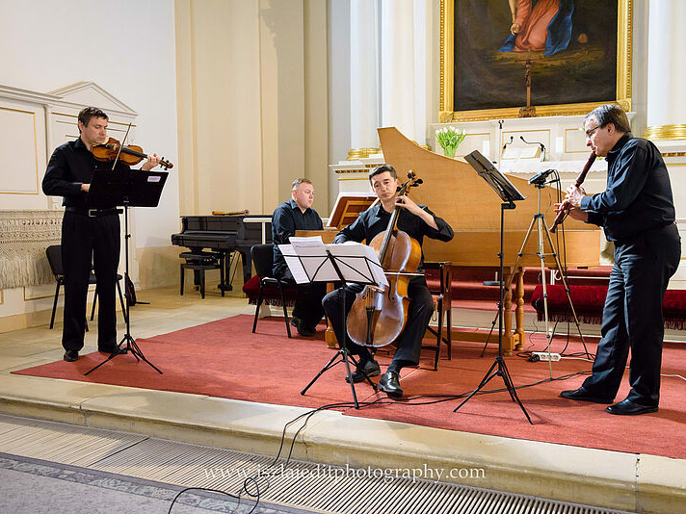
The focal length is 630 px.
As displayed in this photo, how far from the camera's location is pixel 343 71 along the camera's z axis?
8.88 m

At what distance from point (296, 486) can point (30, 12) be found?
5.89 meters

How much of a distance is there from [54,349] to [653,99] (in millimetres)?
6346

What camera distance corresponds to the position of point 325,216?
9.09 metres

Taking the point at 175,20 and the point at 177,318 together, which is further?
the point at 175,20

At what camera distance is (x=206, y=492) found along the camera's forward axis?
8.10 feet

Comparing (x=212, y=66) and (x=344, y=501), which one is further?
(x=212, y=66)

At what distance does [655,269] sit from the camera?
9.71 feet

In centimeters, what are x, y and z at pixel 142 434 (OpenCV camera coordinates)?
(-100, 88, 314)

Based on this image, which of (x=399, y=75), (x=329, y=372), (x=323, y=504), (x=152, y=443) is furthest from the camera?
(x=399, y=75)

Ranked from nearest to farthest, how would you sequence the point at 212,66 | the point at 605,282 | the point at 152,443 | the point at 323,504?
the point at 323,504
the point at 152,443
the point at 605,282
the point at 212,66

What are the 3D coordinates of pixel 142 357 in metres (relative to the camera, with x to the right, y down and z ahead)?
(-1.30, 0.65, 4.08)

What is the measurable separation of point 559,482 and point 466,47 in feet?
21.7

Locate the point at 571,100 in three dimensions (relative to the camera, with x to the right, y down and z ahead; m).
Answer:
(2.74, -1.88, 7.54)

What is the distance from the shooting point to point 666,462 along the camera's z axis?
7.75 ft

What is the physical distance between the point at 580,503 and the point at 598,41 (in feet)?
21.4

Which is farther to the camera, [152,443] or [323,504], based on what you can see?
[152,443]

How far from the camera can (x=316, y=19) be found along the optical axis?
8.98 m

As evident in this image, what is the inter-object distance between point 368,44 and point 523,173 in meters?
2.59

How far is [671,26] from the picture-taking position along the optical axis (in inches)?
260

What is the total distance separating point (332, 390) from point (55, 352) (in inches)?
91.9

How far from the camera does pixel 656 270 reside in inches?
116

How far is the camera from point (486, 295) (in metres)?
5.50
